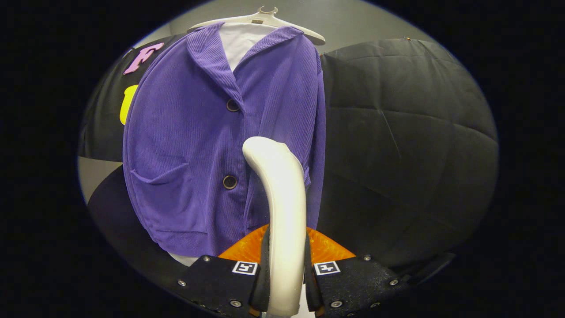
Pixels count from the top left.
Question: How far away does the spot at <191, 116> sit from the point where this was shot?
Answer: about 0.166 metres

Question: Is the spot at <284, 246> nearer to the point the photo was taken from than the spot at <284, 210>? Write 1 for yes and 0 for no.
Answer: 1

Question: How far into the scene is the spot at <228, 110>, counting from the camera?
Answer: about 0.178 metres

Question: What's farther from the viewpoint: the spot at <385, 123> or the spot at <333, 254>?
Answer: the spot at <385, 123>

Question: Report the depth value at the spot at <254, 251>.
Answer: about 0.085 metres

